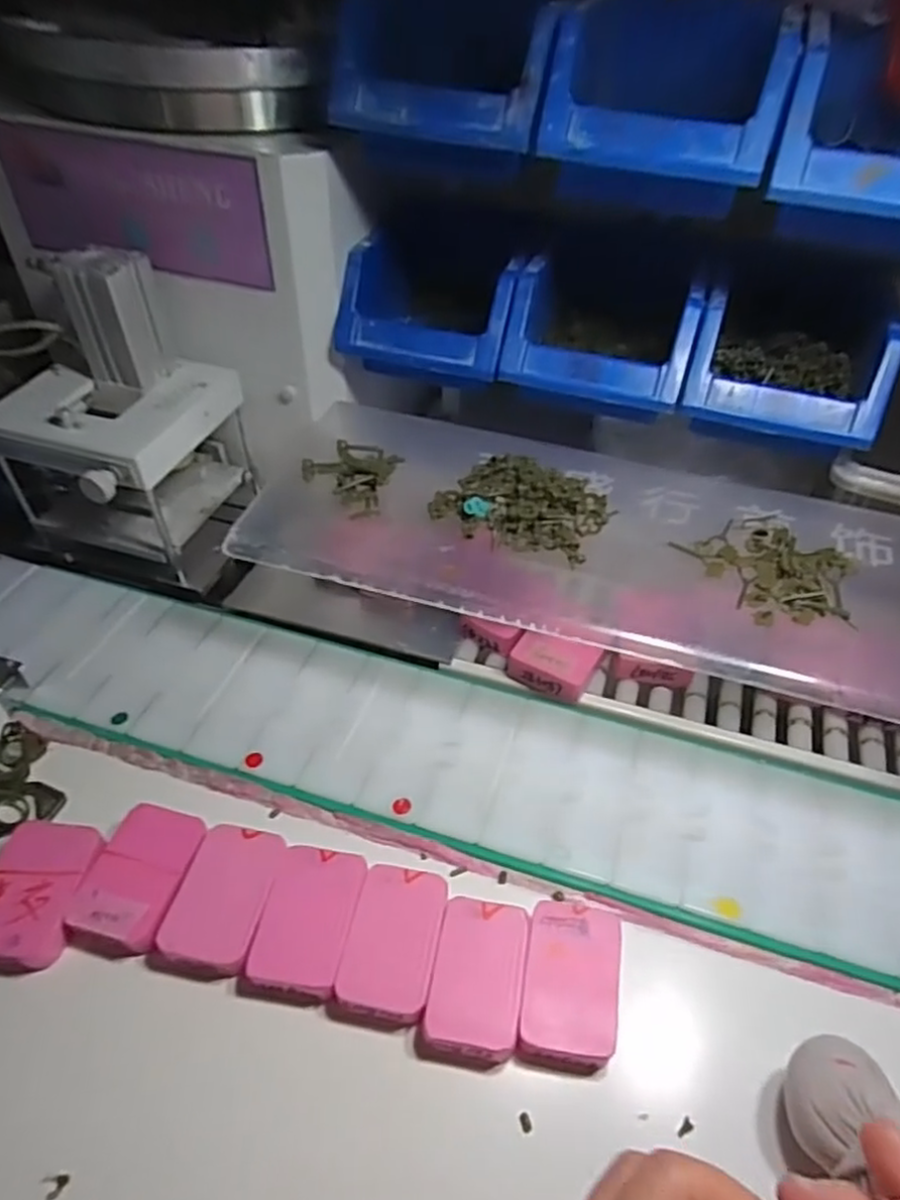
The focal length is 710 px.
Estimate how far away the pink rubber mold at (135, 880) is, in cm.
37.8
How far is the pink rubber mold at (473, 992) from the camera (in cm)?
34.8
